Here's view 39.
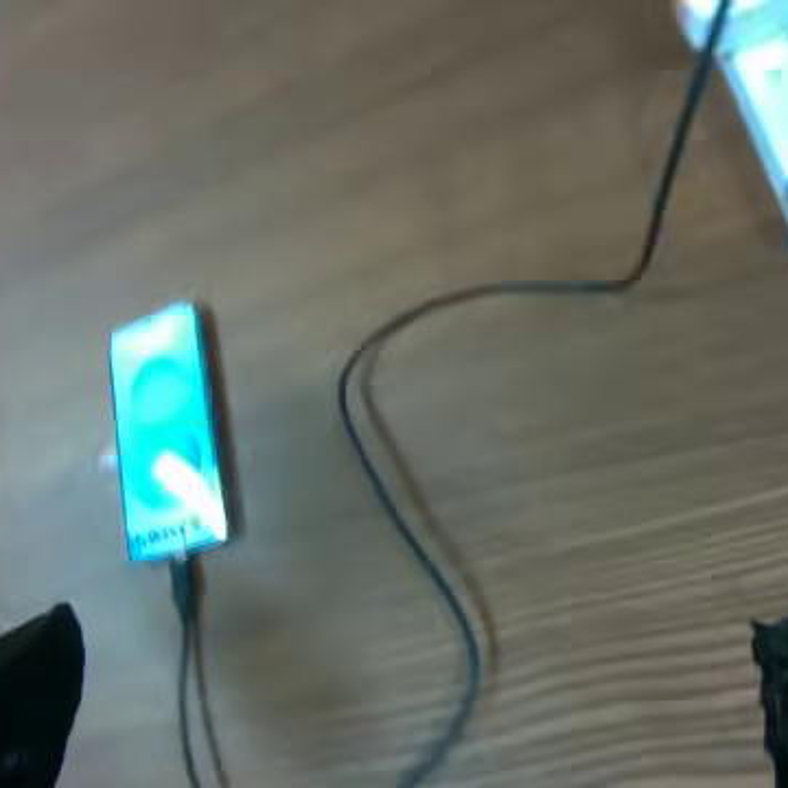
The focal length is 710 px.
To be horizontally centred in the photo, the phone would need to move right.
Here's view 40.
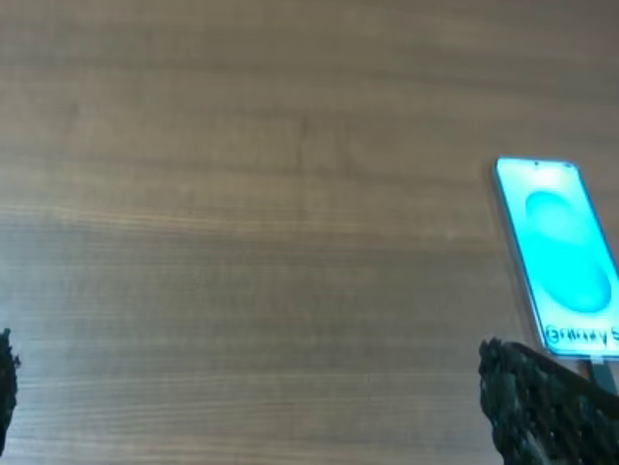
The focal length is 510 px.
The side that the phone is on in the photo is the right.
